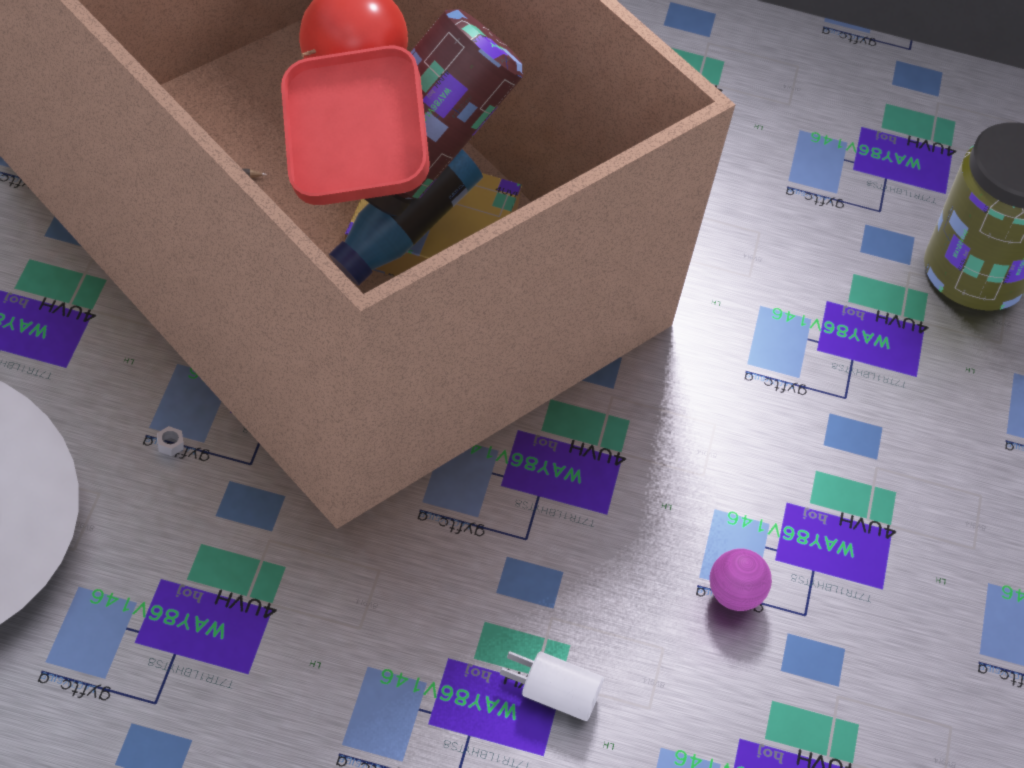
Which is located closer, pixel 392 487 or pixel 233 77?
pixel 392 487

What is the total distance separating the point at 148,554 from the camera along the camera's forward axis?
4.559ft

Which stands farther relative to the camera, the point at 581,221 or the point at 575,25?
the point at 575,25

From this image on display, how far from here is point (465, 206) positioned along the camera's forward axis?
1561mm

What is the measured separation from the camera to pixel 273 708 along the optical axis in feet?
4.375

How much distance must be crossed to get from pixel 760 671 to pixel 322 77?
47.4 centimetres

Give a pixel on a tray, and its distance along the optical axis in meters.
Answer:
[354, 125], 1.410 meters

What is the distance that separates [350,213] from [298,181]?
0.185 meters

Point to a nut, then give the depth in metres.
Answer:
(172,435), 1.444 metres

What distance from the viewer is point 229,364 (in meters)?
1.431

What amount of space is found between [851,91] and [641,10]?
7.08 inches

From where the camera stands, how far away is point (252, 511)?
1.419m

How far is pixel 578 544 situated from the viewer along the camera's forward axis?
4.709ft

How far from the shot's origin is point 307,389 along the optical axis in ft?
4.441

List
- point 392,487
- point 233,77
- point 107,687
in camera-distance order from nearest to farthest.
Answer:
point 107,687, point 392,487, point 233,77

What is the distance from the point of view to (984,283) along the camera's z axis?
157.7 centimetres

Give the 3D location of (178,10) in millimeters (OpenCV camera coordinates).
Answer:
(-242, -271, 1595)

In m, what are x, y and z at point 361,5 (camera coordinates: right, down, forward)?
(-0.098, -0.246, 1.430)

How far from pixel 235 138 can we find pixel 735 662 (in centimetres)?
54.3
